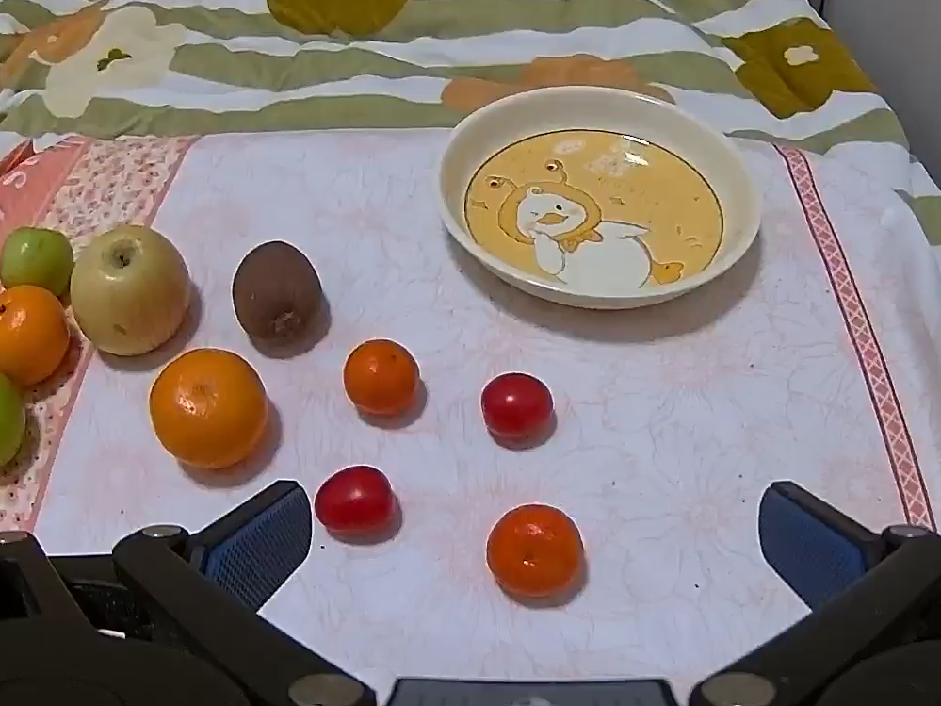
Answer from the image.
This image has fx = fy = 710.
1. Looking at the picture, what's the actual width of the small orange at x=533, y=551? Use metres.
0.041 m wide.
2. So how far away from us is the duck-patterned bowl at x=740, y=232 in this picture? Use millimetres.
I'd say 398 mm.
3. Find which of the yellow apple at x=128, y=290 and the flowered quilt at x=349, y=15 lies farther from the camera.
My answer is the flowered quilt.
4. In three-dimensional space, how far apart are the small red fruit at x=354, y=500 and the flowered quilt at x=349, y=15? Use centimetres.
I'd say 87.0 cm.
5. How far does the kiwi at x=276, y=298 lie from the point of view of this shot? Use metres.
Close to 0.348 m.
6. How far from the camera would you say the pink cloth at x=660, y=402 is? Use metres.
Close to 0.355 m.
